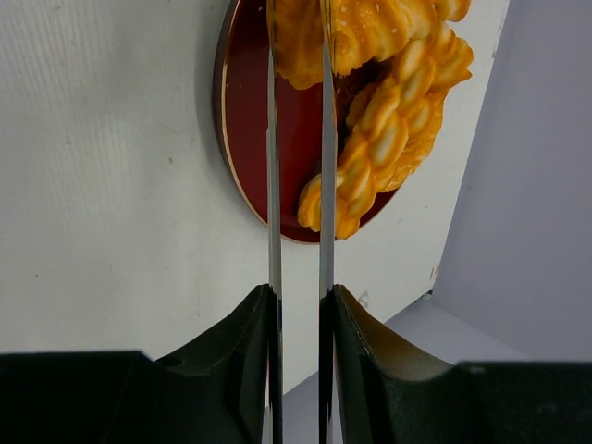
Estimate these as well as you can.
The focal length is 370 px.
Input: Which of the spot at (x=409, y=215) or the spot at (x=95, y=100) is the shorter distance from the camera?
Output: The spot at (x=95, y=100).
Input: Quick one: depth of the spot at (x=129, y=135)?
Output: 23.9 centimetres.
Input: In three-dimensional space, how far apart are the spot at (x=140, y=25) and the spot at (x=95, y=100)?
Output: 5.3 centimetres.
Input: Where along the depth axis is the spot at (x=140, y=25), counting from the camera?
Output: 21.9 centimetres.
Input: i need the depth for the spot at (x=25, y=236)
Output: 21.8 centimetres.
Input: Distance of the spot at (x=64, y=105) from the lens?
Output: 20.8 centimetres.
